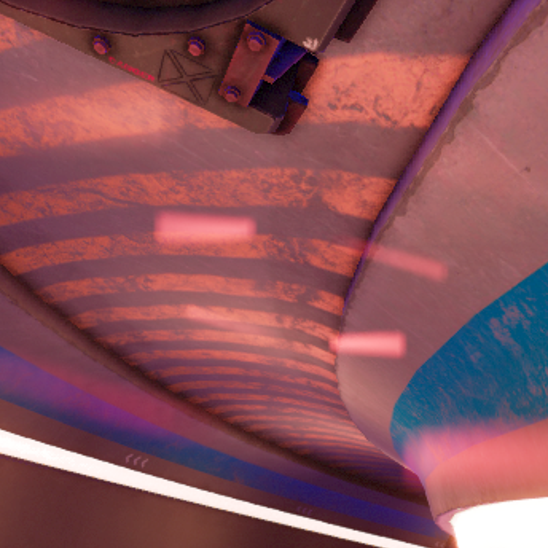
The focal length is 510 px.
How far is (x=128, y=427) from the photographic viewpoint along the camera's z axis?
21.6 m

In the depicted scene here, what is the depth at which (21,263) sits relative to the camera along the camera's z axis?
12.1 metres

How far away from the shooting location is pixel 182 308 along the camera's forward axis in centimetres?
1354

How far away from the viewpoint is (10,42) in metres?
6.54

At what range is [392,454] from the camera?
1757 centimetres

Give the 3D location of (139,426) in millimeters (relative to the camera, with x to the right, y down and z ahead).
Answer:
(-5681, 6540, 21817)

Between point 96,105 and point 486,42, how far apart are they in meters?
5.16

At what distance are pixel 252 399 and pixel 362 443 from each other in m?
7.06

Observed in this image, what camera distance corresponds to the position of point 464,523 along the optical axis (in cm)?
1136

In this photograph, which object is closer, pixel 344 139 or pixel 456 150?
pixel 456 150

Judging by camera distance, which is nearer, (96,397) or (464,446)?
(464,446)

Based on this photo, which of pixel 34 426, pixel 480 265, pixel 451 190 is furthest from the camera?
pixel 34 426

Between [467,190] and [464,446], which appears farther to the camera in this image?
[464,446]

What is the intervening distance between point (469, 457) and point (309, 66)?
6829 millimetres

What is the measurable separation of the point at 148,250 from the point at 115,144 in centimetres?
335

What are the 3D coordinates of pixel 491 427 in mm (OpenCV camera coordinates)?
(3305, 2334, 7459)

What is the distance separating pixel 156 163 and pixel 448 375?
5700 mm

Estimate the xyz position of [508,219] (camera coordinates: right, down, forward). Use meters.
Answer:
(2.37, -0.54, 5.03)

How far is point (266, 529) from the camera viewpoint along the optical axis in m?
30.7

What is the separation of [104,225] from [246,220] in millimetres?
3248

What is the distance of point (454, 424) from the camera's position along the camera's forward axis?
8.69 meters

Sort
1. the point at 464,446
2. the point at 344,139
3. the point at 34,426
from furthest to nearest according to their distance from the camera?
the point at 34,426 → the point at 464,446 → the point at 344,139

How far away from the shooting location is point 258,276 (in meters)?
10.5
